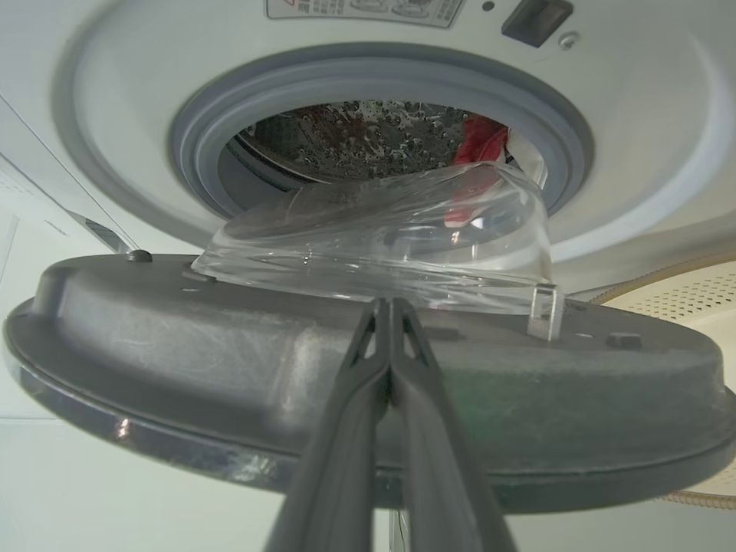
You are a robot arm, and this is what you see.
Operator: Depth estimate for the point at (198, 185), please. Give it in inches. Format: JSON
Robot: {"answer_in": 10.2}
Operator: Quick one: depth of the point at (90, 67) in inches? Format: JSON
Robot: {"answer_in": 7.2}
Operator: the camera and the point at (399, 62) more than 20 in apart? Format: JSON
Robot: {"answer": false}
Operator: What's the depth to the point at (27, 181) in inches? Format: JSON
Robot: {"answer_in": 10.6}
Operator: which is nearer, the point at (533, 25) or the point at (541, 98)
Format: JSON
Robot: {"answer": "point at (533, 25)"}
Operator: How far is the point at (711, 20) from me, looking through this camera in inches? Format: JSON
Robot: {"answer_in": 5.2}
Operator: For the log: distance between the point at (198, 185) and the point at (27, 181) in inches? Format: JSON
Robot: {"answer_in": 5.1}
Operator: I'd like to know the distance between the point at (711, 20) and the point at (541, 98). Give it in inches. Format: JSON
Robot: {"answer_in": 2.6}
